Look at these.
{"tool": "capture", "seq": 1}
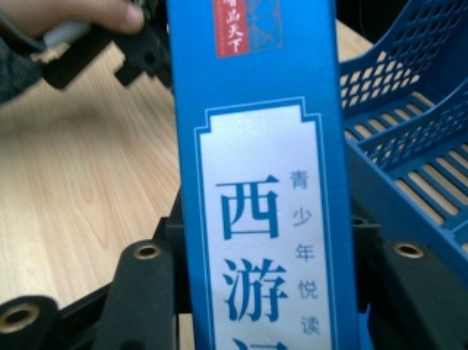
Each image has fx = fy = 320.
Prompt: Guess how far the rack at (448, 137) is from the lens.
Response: The camera is 36.1 cm from the rack at (448, 137).

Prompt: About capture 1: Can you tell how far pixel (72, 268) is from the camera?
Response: Its depth is about 24.9 cm.

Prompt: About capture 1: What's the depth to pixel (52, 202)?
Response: Depth: 28.4 cm.

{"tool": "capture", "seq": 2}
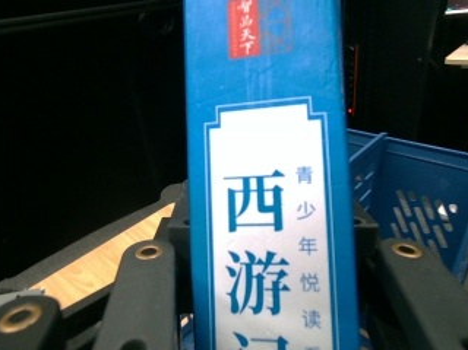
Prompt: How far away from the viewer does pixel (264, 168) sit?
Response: Depth: 6.8 cm.

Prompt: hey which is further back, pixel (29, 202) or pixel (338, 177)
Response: The farther one is pixel (29, 202).

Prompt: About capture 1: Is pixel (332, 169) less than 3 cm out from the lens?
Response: No.

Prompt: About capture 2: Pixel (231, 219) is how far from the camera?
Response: 6.9 cm, roughly.

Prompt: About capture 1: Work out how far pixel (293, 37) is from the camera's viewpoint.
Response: 6.6 cm, roughly.

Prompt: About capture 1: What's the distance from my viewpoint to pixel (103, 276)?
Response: Its depth is about 24.7 cm.

